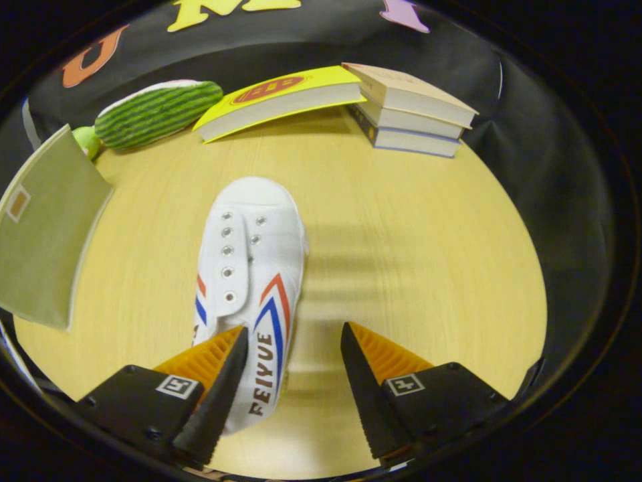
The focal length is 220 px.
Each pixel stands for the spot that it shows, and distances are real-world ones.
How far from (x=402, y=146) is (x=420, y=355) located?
33.0cm

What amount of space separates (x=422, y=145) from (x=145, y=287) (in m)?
0.444

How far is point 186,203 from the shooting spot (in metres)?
0.220

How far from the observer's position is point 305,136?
31.7 cm

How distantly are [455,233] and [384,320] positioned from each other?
0.520 ft

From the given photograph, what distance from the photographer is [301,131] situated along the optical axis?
1.066 ft

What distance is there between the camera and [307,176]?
261mm

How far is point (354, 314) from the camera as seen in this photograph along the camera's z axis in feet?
0.563

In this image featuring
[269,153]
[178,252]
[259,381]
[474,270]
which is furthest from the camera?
[269,153]

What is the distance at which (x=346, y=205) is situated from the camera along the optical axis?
0.240m

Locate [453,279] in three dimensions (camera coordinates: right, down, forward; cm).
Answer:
(14.9, 4.7, 20.2)

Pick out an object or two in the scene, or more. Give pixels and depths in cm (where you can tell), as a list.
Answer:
- wooden table [408,268]: 20.4 cm
- watermelon-striped plush [157,112]: 22.3 cm
- yellow-covered book [281,100]: 24.0 cm
- olive-green storage box [43,231]
- white canvas shoe [251,268]

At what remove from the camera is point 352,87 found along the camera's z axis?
0.722 feet

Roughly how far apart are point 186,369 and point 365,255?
0.598 ft

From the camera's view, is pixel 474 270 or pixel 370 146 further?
pixel 370 146

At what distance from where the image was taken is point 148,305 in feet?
0.493

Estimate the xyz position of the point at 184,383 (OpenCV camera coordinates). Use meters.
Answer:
(-0.053, 0.068, 0.055)

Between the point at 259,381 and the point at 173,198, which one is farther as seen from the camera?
the point at 173,198
